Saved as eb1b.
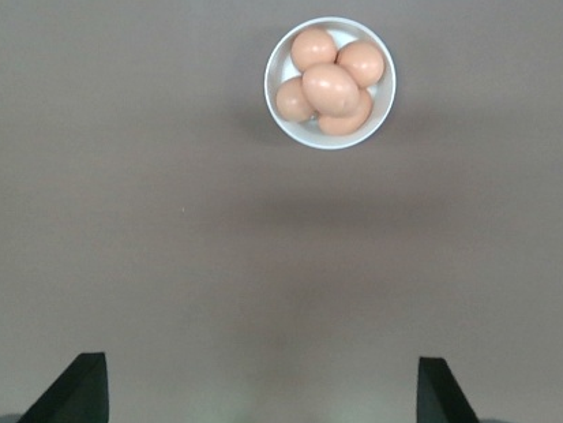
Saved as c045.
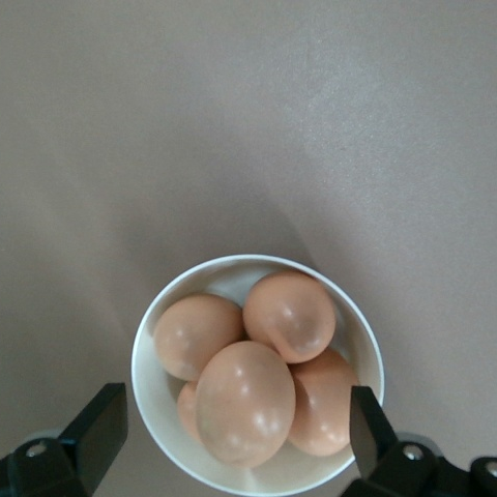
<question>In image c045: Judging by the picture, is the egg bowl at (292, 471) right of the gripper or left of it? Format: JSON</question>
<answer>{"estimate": "right"}</answer>
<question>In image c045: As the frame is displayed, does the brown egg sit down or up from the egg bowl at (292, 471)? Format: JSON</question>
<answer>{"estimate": "up"}</answer>
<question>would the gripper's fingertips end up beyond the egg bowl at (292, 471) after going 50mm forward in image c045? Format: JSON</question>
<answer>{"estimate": true}</answer>
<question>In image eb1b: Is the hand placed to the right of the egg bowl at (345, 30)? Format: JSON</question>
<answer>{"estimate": false}</answer>
